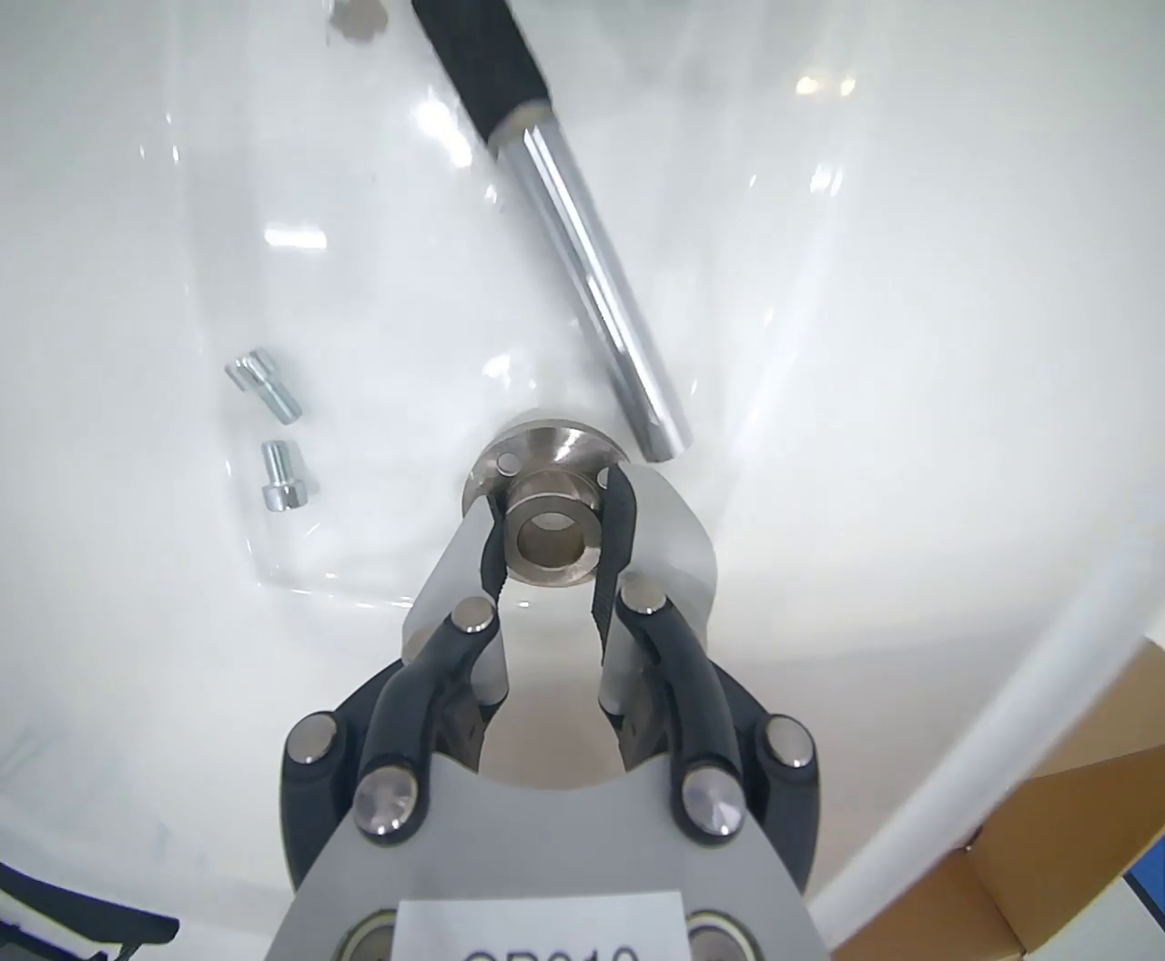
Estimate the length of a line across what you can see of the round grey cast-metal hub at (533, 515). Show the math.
Physical size ~ 4.8 cm
Edge pixels: (516, 578), (559, 421)
Size in pixels = sqrt((559 - 516)**2 + (578 - 421)**2) = 163 px
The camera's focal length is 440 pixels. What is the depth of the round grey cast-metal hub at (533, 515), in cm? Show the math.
Distance from the camera = focal length * physical size / size in pixels = 440 * 4.8 / 163 = 13.0 cm
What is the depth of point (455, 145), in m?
0.112
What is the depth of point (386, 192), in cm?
11.6
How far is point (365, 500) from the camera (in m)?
0.154
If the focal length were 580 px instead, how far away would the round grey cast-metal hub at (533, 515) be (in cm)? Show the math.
Distance from the camera = focal length * physical size / size in pixels = 580 * 4.8 / 163 = 17.1 cm
